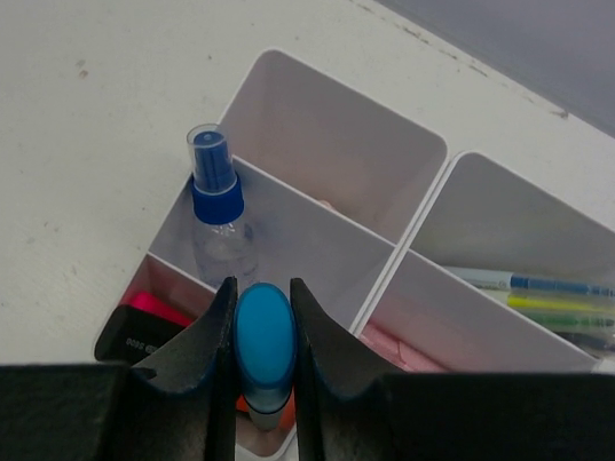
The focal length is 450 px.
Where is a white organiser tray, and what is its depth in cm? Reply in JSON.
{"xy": [312, 142], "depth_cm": 22.9}
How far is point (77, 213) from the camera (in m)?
0.29
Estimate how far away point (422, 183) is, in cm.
20.0
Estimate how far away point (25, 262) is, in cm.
27.2
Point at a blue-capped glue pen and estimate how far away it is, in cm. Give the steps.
Position in the image: (266, 342)
Edges: (236, 356), (294, 356)
Span in pixels = 294 - 236 = 58 px
True span ~ 1.3 cm
Distance from the camera = focal length * true span / span in pixels = 450 * 1.3 / 58 = 10.1 cm
